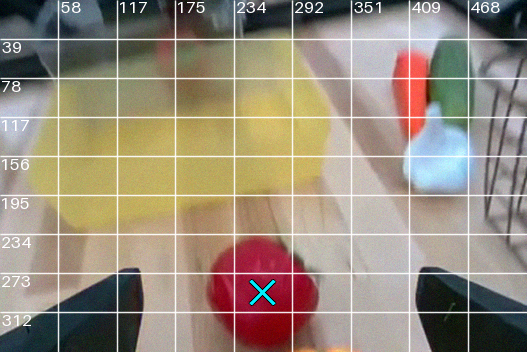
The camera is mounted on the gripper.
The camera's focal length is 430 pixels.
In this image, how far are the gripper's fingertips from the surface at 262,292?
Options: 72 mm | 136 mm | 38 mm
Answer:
136 mm
